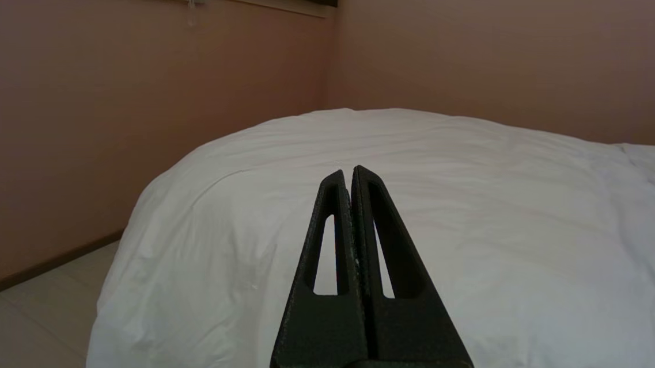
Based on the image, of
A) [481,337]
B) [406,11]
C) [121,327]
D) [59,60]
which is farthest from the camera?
[406,11]

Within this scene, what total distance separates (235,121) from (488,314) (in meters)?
1.845

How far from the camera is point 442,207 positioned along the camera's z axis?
84.3 cm

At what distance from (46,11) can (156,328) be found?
1115 mm

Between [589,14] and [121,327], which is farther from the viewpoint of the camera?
[589,14]

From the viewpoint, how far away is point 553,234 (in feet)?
2.585

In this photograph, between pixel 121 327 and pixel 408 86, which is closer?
pixel 121 327

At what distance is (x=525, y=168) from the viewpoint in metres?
1.208

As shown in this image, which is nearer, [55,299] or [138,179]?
[55,299]

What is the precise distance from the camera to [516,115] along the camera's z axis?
8.366 feet

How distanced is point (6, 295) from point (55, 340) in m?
0.328

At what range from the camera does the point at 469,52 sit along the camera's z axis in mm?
2540

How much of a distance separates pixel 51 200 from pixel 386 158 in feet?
3.969

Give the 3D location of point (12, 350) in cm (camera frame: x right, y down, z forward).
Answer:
(-93.5, 49.4, 105.9)

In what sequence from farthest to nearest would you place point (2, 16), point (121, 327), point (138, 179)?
1. point (138, 179)
2. point (2, 16)
3. point (121, 327)

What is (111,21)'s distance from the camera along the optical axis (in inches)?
54.44

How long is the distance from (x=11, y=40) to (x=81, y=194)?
56.6cm

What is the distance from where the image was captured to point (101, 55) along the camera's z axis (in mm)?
1376

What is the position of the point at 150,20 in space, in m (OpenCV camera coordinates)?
(-0.720, -0.665, 1.519)

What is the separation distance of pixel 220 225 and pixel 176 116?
1.199 metres

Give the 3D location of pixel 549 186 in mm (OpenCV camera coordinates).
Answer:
(622, 8, 1064)

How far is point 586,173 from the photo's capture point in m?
1.210

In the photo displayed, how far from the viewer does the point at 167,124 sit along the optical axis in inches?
67.69
